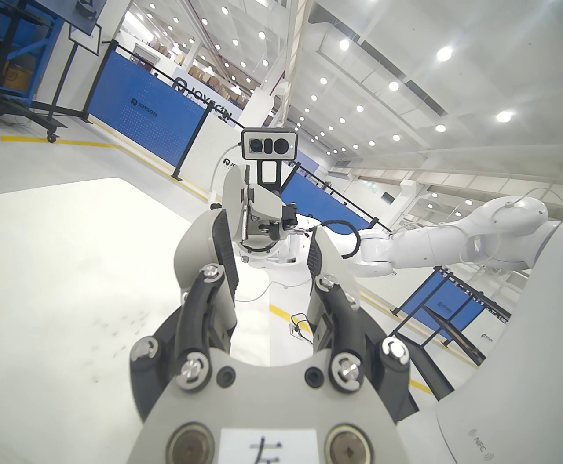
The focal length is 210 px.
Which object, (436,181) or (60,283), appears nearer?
(60,283)

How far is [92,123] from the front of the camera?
281.2 centimetres

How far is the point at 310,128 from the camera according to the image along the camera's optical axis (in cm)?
633.4

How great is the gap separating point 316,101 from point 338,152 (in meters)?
1.640

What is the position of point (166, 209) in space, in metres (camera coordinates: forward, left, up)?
(0.676, 0.350, 0.076)

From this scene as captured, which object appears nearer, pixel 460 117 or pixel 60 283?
pixel 60 283

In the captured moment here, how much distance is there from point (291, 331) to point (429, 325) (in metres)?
3.802

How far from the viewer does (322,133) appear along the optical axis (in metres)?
6.380

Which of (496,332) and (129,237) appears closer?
(129,237)

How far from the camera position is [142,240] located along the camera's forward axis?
48.3 centimetres

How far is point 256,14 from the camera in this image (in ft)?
12.371

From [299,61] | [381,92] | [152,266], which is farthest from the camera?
[299,61]

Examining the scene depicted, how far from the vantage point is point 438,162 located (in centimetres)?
470.7

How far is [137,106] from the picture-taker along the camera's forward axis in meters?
2.819

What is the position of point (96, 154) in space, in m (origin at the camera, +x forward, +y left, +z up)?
(2.203, 1.949, 0.862)

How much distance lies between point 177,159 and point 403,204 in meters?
5.099

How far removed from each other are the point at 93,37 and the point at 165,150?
4.653 ft

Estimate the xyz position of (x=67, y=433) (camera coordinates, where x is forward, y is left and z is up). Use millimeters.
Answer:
(174, 202, -196)

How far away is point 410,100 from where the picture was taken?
377.7 centimetres

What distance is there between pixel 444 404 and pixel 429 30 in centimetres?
391.5

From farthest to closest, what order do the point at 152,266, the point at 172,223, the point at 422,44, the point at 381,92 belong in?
the point at 381,92 > the point at 422,44 > the point at 172,223 > the point at 152,266

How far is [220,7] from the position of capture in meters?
4.172

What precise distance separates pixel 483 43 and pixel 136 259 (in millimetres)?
3938
